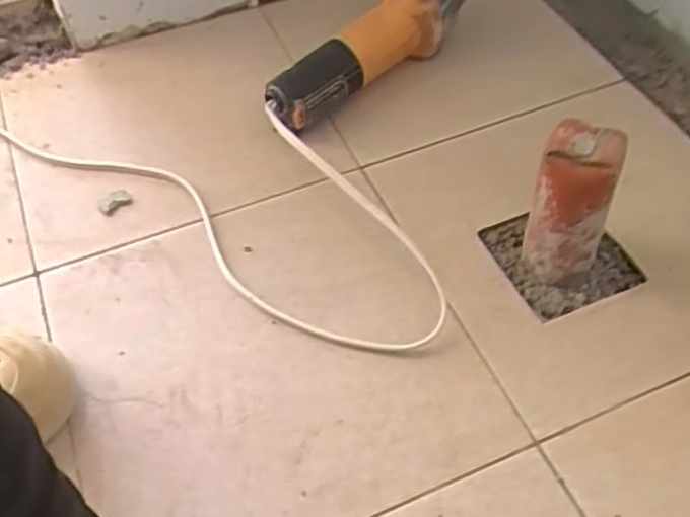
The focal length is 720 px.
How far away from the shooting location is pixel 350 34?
0.680 metres

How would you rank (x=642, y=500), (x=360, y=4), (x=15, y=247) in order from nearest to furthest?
(x=642, y=500) → (x=15, y=247) → (x=360, y=4)

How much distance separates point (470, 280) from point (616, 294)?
11.5cm

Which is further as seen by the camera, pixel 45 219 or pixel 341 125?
pixel 341 125

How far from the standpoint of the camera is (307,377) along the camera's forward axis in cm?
53.6

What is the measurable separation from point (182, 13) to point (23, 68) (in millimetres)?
178

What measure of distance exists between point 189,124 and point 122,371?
0.881 feet

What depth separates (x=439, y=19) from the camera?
70.7 cm

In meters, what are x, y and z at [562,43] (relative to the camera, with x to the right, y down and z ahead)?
(0.227, -0.225, 0.751)

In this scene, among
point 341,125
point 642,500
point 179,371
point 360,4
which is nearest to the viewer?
point 642,500

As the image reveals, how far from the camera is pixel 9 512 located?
24.2 centimetres

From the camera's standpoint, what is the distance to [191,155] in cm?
68.2

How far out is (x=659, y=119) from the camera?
0.709m

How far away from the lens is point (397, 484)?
0.486 meters

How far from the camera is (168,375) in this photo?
541mm

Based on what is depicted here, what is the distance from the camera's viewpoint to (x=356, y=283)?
58.3 centimetres

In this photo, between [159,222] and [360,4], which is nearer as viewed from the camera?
[159,222]

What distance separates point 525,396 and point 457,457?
0.070 metres

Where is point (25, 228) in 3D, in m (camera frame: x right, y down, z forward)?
(-0.278, -0.026, 0.627)

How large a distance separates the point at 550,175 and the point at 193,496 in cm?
33.1

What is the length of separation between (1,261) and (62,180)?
3.78 inches

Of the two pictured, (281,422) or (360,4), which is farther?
(360,4)

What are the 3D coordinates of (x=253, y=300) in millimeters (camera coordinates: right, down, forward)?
(-73, 34, 573)
